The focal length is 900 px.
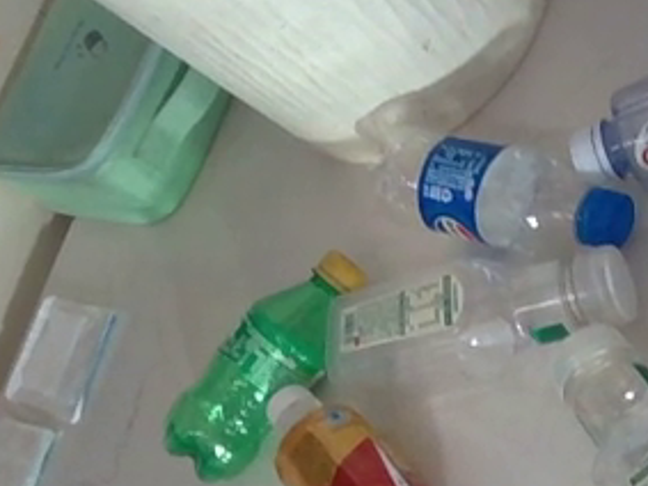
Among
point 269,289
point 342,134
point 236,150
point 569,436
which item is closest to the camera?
point 569,436

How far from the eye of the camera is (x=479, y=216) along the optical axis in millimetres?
486

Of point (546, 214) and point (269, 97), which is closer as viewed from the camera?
point (546, 214)

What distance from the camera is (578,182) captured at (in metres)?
0.472

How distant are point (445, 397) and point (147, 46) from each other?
14.96 inches

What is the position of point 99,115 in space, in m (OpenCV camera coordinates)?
(-0.177, -0.100, 0.715)

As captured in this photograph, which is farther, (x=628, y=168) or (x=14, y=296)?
(x=14, y=296)

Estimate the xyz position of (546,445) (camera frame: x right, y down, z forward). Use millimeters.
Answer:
(113, 103, 453)

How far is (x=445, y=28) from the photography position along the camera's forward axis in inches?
20.87

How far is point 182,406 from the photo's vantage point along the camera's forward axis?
55.8cm

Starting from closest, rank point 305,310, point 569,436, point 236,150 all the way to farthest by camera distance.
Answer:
point 569,436
point 305,310
point 236,150

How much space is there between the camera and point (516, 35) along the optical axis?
1.866 feet

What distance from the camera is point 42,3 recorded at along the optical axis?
2.914 feet

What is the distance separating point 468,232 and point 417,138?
0.068 m

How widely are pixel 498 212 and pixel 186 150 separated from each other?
1.094ft

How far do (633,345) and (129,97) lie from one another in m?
0.429

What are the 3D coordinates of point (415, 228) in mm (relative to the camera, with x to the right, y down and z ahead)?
(58, -9, 575)

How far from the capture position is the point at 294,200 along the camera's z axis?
664mm

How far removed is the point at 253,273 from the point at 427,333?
0.224 metres

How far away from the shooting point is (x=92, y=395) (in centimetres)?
71.7

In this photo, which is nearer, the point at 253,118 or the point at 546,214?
the point at 546,214

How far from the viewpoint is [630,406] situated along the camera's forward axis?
38.7 centimetres

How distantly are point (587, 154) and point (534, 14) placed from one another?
0.147 meters
